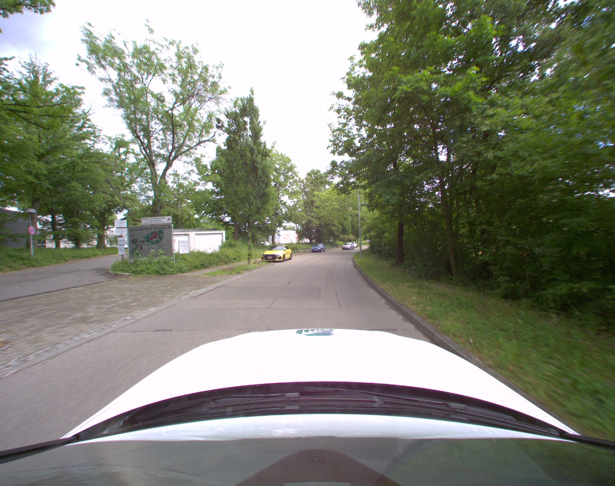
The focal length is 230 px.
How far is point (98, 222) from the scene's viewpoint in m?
32.8

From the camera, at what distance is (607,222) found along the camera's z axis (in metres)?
3.36

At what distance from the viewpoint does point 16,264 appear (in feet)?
52.6

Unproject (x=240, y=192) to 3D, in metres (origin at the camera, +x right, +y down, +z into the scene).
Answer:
(-4.31, -2.94, 13.99)

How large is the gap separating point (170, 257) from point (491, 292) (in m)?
14.2

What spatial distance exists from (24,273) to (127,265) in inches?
273

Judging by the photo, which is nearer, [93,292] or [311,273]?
[93,292]

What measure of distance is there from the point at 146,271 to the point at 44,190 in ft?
50.4

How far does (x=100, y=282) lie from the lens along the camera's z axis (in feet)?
32.8

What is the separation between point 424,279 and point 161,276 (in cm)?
1250

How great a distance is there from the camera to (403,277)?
8449 mm

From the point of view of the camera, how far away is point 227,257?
17.9 meters

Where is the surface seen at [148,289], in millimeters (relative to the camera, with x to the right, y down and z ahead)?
(-5820, 1690, 8195)

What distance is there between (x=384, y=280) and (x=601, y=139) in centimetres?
594

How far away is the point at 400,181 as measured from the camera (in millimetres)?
7266

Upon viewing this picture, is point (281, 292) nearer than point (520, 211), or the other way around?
point (520, 211)

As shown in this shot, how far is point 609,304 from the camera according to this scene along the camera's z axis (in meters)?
3.47

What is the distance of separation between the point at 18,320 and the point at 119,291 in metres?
3.16

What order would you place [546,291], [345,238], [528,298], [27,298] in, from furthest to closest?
[345,238] > [27,298] > [528,298] > [546,291]

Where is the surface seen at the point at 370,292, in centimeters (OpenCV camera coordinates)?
(179, 154, 698)

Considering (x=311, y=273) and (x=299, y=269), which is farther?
(x=299, y=269)

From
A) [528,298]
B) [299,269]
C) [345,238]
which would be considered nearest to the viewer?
[528,298]

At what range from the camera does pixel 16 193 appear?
57.1 feet
